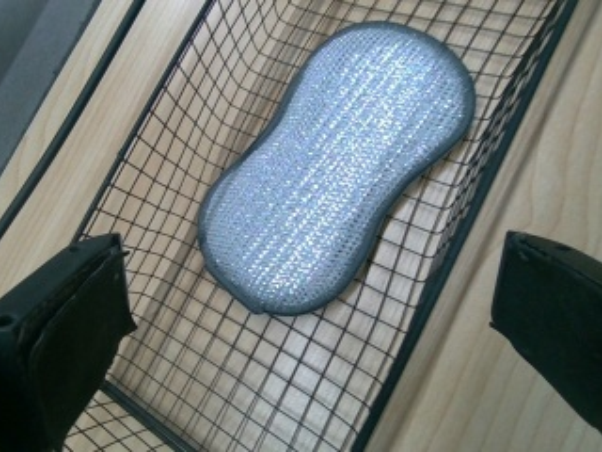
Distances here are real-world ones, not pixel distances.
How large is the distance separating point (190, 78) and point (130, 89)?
0.05 m

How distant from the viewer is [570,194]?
0.678 feet

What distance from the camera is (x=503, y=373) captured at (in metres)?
0.20

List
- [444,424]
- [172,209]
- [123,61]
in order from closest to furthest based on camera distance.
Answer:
[444,424] → [172,209] → [123,61]

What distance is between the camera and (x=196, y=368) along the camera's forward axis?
22.8 cm

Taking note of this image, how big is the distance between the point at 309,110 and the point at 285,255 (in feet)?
0.27

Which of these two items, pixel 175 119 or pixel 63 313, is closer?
pixel 63 313

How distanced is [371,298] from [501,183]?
3.44 inches

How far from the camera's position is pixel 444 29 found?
241mm

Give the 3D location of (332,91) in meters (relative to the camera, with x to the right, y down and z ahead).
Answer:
(0.017, -0.075, 0.229)

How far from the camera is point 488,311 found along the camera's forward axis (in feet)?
0.67

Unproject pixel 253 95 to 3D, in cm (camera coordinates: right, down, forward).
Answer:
(-3.2, -8.5, 26.2)

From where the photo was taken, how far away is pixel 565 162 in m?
0.21

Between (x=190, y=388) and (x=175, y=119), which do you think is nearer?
(x=190, y=388)

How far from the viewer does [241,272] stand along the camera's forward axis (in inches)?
8.53

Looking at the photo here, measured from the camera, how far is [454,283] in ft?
0.69

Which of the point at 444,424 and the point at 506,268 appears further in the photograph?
the point at 444,424

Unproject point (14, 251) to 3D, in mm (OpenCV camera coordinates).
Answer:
(-213, 19, 282)

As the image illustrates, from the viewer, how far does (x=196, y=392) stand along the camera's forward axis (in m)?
0.23

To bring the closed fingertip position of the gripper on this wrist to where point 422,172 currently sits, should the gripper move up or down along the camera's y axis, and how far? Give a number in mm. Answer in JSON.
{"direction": "up", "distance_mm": 34}

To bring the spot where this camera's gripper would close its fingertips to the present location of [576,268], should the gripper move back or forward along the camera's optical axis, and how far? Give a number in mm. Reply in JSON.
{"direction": "back", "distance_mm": 34}

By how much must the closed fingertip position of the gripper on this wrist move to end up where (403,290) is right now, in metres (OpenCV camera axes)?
(0.052, 0.027, 0.101)

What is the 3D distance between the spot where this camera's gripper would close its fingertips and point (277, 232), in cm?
10.5

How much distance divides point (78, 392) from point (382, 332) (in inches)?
6.53

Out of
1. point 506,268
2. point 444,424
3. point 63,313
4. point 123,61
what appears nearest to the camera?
point 63,313

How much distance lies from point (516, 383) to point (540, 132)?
0.12 m

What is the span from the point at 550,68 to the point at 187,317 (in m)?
0.24
